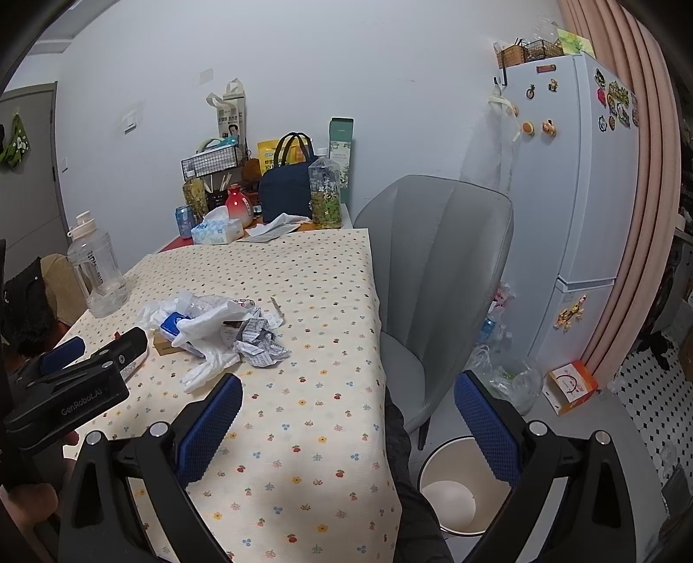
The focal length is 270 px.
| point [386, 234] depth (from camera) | 29.1 inches |
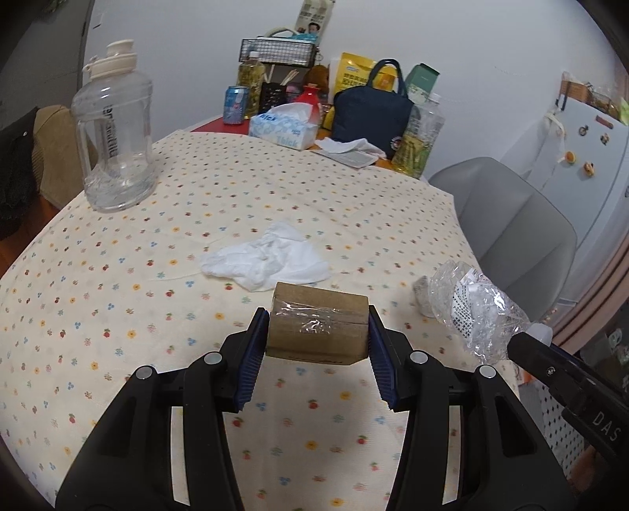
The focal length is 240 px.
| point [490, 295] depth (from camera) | 5.5 inches |
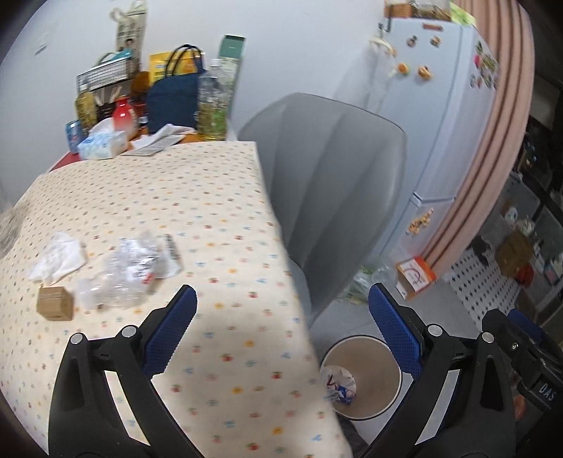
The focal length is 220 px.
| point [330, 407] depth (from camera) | 5.5 inches |
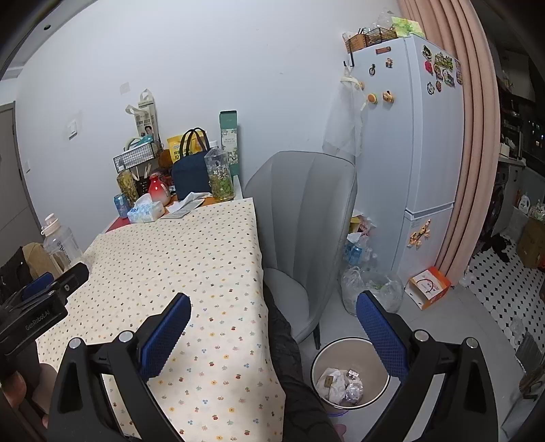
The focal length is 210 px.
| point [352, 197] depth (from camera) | 20.2 inches |
